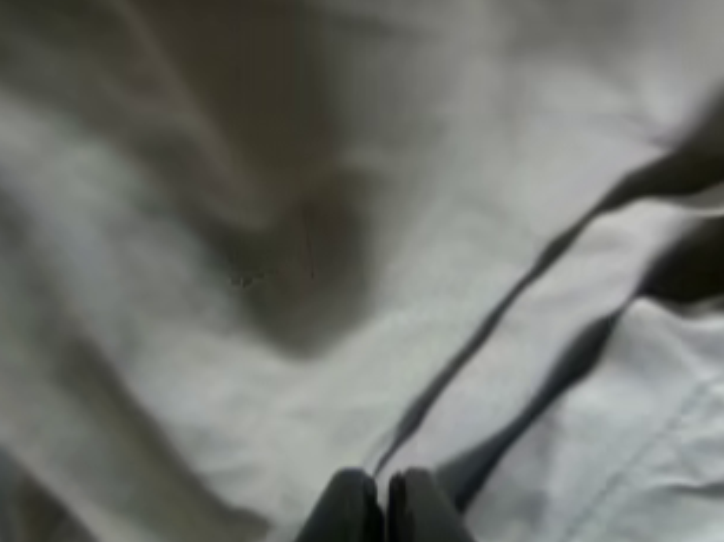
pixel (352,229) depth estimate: 5 inches
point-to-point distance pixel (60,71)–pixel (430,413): 3 inches
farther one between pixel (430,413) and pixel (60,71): pixel (430,413)
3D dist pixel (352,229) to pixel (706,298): 2 inches
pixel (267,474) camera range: 6 inches
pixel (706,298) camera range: 5 inches
